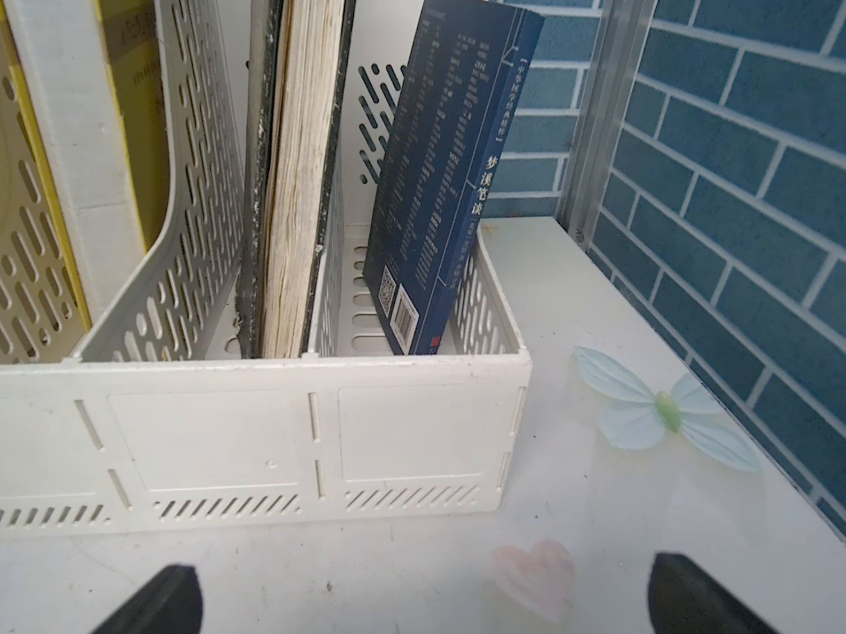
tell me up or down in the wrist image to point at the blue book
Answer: Up.
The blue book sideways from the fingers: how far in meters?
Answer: 0.028 m to the right.
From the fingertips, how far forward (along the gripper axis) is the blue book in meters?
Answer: About 0.189 m.
